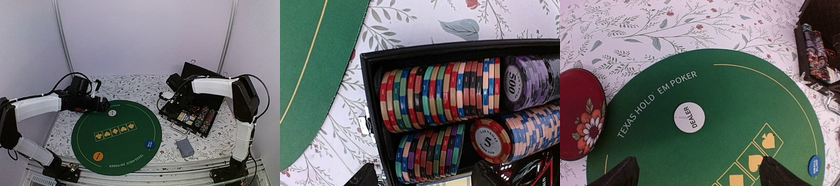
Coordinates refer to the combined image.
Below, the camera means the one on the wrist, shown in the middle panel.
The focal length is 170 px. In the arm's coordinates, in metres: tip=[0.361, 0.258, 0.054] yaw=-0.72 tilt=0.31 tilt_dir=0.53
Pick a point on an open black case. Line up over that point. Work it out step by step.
Open black case: at (369, 95)
Spot straight below the gripper: (423, 167)
Error right in the image ≈ -0.030 m
Error up in the image ≈ 0.046 m
Image right, in the arm's axes = (cos(yaw), sin(yaw)) = (cos(-0.72), sin(-0.72)) = (0.752, -0.659)
Image up, in the arm's axes = (-sin(yaw), cos(yaw)) = (0.659, 0.752)
Move = error right × image right + error up × image up = -0.030 × (0.752, -0.659) + 0.046 × (0.659, 0.752) = (0.008, 0.054) m
Target = tip + move = (0.361, 0.258) + (0.008, 0.054) = (0.369, 0.312) m
Distance to move = √(0.008² + 0.054²) = 0.055 m
Lined up already (within 0.02 m)? 0.055 ≥ 0.02, so no
